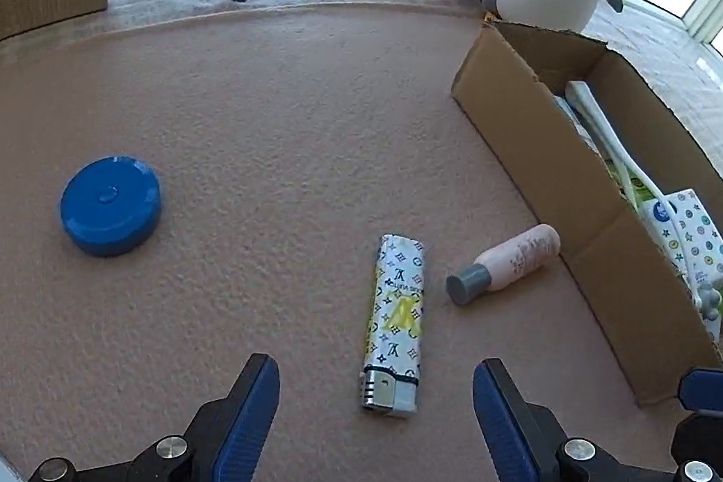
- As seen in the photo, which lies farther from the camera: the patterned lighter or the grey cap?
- The grey cap.
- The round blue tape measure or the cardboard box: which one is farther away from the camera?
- The cardboard box.
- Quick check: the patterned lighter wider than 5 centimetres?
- No.
